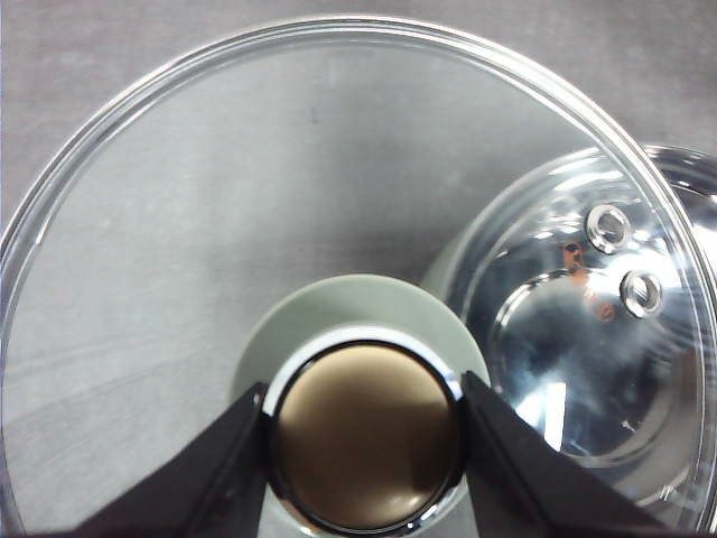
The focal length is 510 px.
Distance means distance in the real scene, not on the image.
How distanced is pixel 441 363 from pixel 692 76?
483 mm

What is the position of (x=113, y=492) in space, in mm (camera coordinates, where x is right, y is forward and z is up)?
(-190, 374, -164)

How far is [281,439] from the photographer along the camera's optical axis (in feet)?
0.34

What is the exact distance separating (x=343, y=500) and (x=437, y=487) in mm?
20

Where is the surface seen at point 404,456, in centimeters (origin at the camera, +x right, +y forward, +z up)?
(0.7, 10.5, -3.9)

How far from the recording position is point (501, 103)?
0.45m

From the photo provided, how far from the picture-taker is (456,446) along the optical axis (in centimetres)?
10.4

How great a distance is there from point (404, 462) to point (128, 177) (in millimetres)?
405

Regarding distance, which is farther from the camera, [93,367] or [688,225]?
[93,367]

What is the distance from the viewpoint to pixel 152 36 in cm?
46.1

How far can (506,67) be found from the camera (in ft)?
0.55

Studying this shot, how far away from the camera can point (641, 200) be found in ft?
0.57

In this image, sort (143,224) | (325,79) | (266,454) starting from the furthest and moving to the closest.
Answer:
(325,79)
(143,224)
(266,454)

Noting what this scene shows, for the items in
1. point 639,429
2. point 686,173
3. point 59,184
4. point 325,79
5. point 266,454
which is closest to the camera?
point 266,454

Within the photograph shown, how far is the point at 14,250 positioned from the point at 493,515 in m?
0.15

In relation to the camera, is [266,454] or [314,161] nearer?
[266,454]

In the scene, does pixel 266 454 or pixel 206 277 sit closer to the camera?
pixel 266 454

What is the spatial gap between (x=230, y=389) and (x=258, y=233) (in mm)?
302

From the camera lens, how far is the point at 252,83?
0.45m

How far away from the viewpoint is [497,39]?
46.5 centimetres

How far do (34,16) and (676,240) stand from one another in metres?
0.55

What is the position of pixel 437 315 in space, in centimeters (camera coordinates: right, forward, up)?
(1.7, 13.2, -1.2)

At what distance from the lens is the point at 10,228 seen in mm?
155
